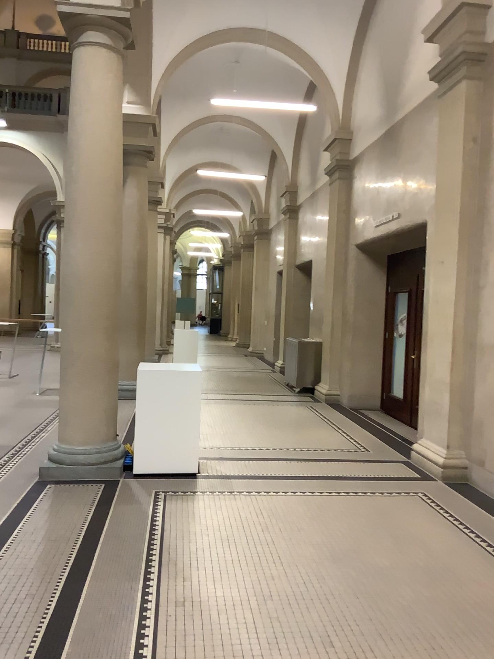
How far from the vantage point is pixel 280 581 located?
3201 mm

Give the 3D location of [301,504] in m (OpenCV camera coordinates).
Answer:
(0.45, 1.48, 4.47)

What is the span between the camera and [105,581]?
3.11 metres

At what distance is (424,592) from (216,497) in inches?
73.8

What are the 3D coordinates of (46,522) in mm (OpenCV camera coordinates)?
(-1411, 1415, 3875)

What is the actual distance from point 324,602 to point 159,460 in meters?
2.20

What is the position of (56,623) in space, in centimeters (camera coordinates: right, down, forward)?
(-93, 148, 270)

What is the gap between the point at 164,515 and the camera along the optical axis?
4098 mm

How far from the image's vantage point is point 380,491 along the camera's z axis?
488 cm

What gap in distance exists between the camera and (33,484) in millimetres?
4605

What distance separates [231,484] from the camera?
4.84 metres

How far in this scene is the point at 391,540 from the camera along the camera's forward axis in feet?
12.6

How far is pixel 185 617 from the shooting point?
9.19 ft

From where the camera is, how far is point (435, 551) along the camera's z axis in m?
3.73
